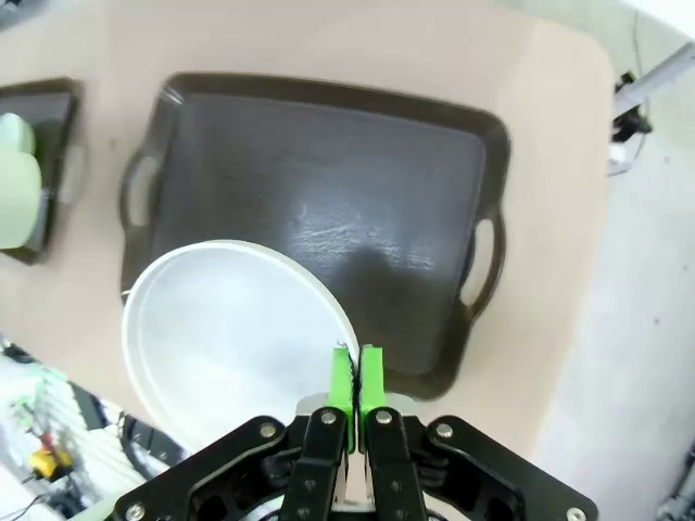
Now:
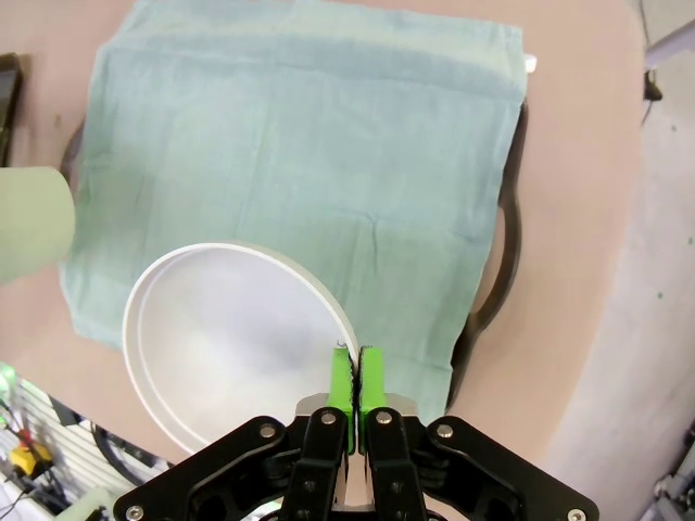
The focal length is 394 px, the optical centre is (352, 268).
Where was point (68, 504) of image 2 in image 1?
[83, 508]
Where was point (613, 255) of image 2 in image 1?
[586, 261]
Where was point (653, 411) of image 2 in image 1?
[653, 432]
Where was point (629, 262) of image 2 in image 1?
[625, 288]
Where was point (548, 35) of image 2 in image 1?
[529, 83]
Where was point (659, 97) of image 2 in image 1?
[649, 130]
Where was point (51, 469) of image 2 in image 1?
[70, 474]
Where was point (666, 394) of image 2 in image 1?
[666, 415]
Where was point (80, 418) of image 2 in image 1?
[107, 422]
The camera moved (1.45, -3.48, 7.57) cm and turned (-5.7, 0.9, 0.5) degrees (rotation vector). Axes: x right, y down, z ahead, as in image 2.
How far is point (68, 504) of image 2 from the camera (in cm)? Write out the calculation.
In image 1: (83, 508)
Lens distortion: too large to triangulate
Estimated depth ≈ 60.0 cm
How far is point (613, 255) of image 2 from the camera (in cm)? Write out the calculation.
In image 1: (586, 261)
Lens distortion: too large to triangulate
Estimated depth ≈ 28.8 cm
